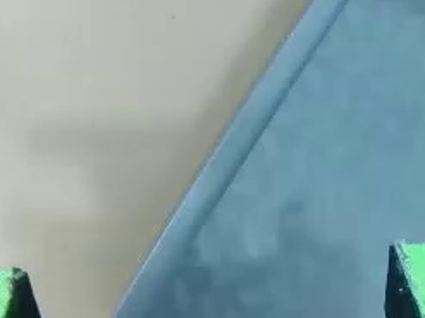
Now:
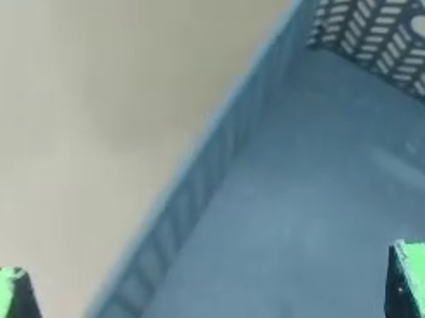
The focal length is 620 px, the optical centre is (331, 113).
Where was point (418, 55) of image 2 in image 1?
out of view
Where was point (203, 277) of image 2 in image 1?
[254, 198]
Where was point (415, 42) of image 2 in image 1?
out of view
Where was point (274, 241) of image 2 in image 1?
[367, 141]
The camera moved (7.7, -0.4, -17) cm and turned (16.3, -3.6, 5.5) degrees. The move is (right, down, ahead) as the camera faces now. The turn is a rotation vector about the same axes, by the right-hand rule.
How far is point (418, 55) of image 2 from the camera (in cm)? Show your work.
In image 1: out of view, so can't triangulate
Estimated depth ≈ 44.8 cm
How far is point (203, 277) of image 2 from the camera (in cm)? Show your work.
In image 1: (254, 198)
Lens distortion: too large to triangulate
Estimated depth ≈ 40.6 cm
